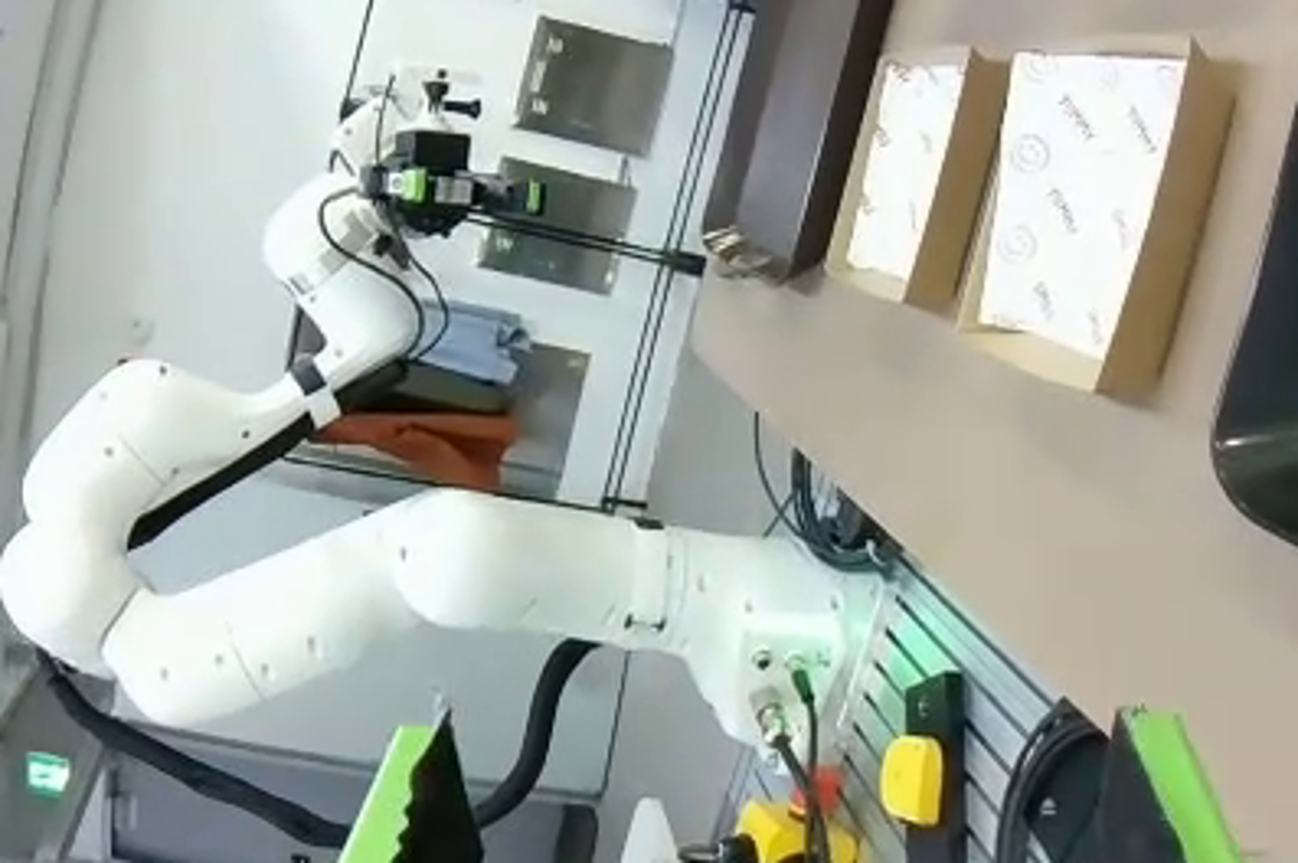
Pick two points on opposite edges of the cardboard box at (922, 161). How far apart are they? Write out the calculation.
Physical span ≈ 14.8 cm
Opposite edges: (885, 295), (954, 50)
Apparent span = √((954 - 885)² + (295 - 50)²) = 255 px
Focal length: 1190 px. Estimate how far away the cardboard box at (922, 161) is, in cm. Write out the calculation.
Depth = focal length · physical span / apparent span = 1190 · 14.8 / 255 = 69.1 cm
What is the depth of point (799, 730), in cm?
97.7
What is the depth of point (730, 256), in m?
1.01
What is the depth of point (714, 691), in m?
1.01
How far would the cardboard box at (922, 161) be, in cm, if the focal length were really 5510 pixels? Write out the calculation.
Depth = focal length · physical span / apparent span = 5510 · 14.8 / 255 = 319.8 cm
